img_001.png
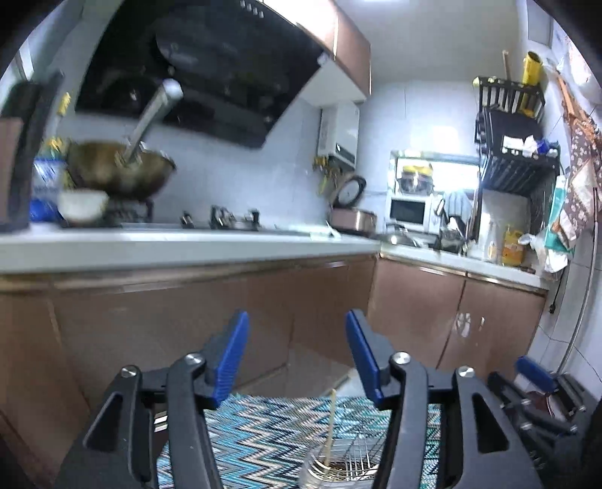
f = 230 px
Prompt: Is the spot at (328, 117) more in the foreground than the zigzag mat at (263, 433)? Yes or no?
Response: no

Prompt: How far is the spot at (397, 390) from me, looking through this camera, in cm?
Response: About 6.9 centimeters from the camera.

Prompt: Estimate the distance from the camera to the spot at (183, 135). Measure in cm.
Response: Maybe 78.5 centimeters.

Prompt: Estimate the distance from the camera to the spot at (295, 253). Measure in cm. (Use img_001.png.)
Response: I'd say 57.2 centimeters.

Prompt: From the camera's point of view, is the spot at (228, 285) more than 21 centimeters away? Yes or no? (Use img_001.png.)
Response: yes

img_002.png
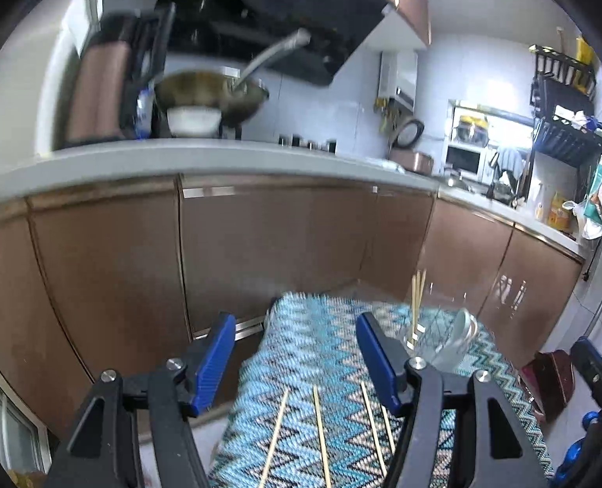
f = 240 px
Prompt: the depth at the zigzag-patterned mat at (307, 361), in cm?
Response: Approximately 39.4 centimeters.

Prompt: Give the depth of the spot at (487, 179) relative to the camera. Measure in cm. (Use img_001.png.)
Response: Roughly 94.5 centimeters from the viewpoint.

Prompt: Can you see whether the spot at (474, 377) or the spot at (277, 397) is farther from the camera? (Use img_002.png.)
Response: The spot at (277, 397) is farther.

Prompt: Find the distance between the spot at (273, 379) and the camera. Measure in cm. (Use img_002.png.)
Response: It's 34.6 centimeters away.

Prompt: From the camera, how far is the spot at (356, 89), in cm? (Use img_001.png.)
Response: Approximately 102.5 centimeters.

